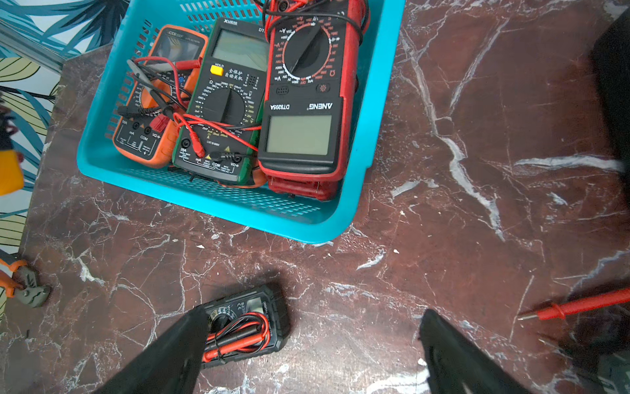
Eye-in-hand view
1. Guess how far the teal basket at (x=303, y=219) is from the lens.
18.7 cm
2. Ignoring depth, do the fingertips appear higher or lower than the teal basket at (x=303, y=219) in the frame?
lower
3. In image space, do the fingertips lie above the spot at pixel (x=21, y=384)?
yes
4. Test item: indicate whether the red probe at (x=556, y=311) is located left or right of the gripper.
right
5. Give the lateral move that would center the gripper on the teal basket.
0.7 cm left
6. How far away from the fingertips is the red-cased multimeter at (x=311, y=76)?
18.4 cm
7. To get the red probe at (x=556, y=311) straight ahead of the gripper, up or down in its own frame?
down
